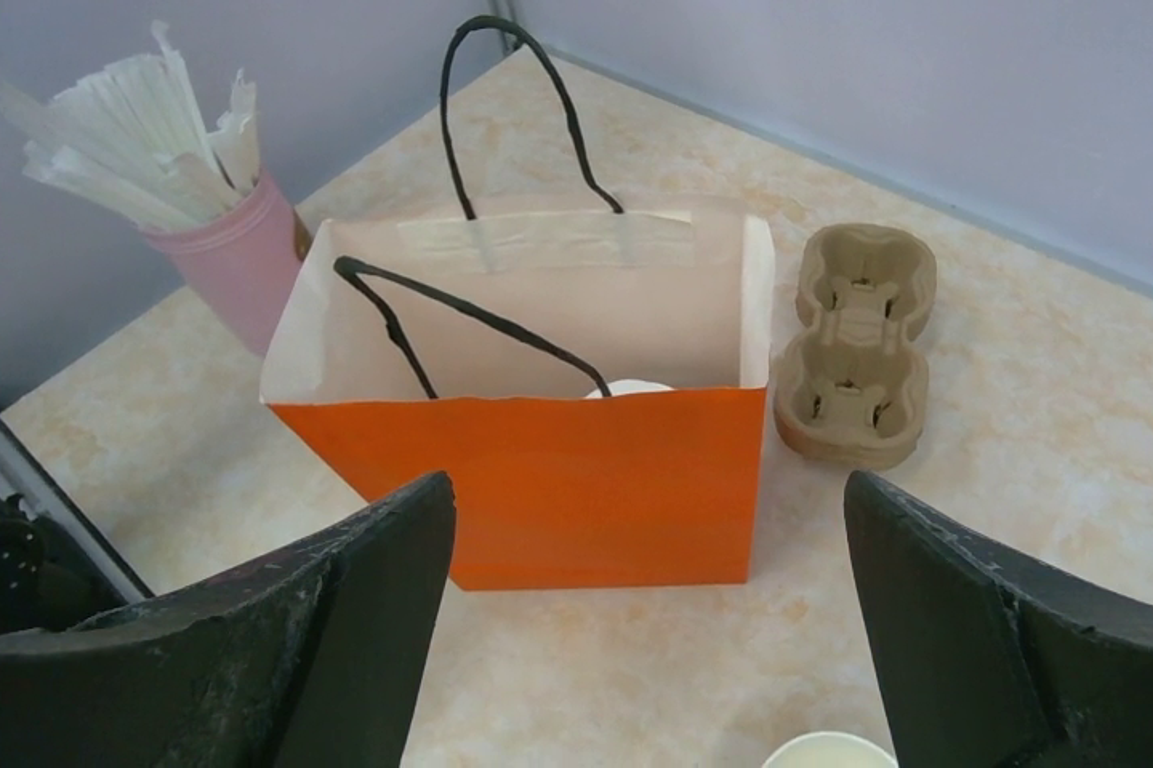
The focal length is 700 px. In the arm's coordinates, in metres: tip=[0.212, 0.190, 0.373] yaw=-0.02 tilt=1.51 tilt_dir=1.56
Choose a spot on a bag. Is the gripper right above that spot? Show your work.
Bag: at (476, 360)
Spot straight below the gripper: (691, 759)
Error right in the picture ≈ -0.125 m
Error up in the picture ≈ 0.198 m
Picture right, in the arm's axes = (cos(yaw), sin(yaw)) = (cos(-0.02), sin(-0.02)) = (1.000, -0.020)
Picture up, in the arm's axes = (-sin(yaw), cos(yaw)) = (0.020, 1.000)
Move = error right * picture right + error up * picture up = -0.125 * (1.000, -0.020) + 0.198 * (0.020, 1.000) = (-0.121, 0.201) m
New position = tip + move = (0.212, 0.190) + (-0.121, 0.201) = (0.091, 0.391) m
Distance to move = sqrt((-0.121)^2 + 0.201^2) = 0.235 m
Lined up (within 0.02 m)? 0.235 >= 0.02, so no
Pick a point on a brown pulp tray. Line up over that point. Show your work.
Brown pulp tray: at (849, 404)
Spot straight below the gripper: (691, 759)
Error right in the picture ≈ 0.128 m
Error up in the picture ≈ 0.240 m
Picture right, in the arm's axes = (cos(yaw), sin(yaw)) = (cos(-0.02), sin(-0.02)) = (1.000, -0.020)
Picture up, in the arm's axes = (-sin(yaw), cos(yaw)) = (0.020, 1.000)
Move = error right * picture right + error up * picture up = 0.128 * (1.000, -0.020) + 0.240 * (0.020, 1.000) = (0.133, 0.237) m
New position = tip + move = (0.212, 0.190) + (0.133, 0.237) = (0.345, 0.427) m
Distance to move = sqrt(0.133^2 + 0.237^2) = 0.272 m
Already lined up (within 0.02 m)? 0.272 >= 0.02, so no
